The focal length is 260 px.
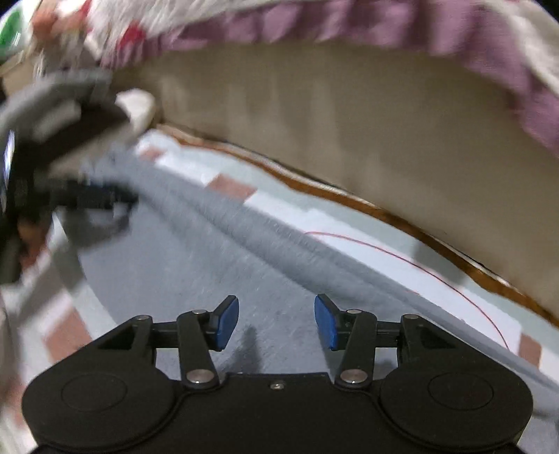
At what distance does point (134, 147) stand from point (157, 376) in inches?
20.65

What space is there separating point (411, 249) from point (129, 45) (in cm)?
62.0

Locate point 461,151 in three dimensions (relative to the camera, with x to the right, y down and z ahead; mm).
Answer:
(162, -82, 180)

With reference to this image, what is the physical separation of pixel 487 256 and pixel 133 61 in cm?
68.2

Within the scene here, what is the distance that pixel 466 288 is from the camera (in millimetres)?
226

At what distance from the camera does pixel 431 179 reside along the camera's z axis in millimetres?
222

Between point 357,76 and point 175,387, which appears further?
point 357,76

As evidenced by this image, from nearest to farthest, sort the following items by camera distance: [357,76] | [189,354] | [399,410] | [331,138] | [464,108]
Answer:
[399,410] → [189,354] → [464,108] → [357,76] → [331,138]

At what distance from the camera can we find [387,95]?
0.643 ft

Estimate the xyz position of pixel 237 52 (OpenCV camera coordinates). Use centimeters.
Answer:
(-5.6, -24.2, 26.1)

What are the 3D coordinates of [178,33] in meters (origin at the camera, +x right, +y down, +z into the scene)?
(-0.145, -0.294, 0.252)

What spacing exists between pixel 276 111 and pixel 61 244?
1.216ft

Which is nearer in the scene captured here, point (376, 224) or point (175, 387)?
point (175, 387)

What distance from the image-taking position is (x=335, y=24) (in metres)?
0.160

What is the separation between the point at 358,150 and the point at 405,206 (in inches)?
3.22

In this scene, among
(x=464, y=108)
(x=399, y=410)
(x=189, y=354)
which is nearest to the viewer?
(x=399, y=410)

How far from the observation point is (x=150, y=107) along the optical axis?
44.1 centimetres

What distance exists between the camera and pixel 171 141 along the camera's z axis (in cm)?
44.0

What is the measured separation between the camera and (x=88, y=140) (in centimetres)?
35.4

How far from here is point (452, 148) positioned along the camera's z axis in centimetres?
18.5

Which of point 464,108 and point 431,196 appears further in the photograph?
point 431,196

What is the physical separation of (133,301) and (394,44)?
1.077 feet

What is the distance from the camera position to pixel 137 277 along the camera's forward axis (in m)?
0.245
